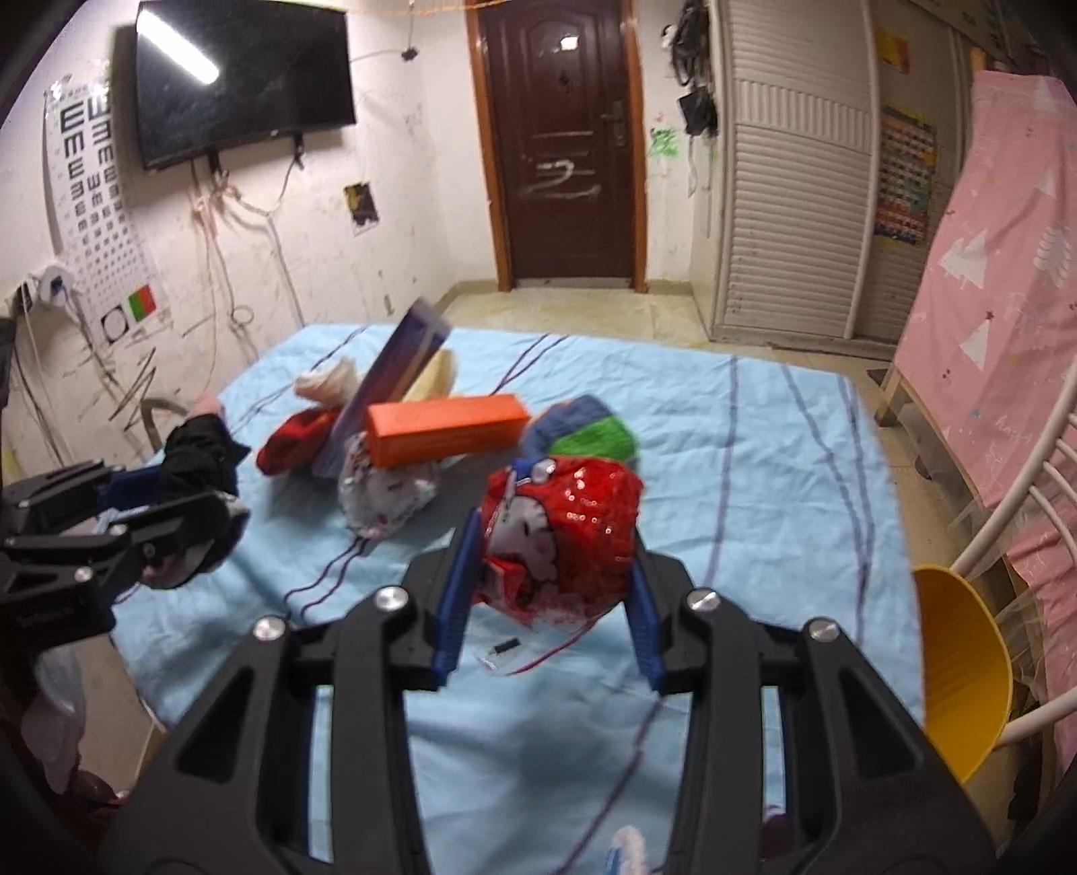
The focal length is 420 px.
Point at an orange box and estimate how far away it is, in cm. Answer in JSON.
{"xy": [405, 433], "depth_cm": 19.6}
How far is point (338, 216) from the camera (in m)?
1.328
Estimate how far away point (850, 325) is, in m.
1.605
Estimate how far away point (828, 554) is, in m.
0.167
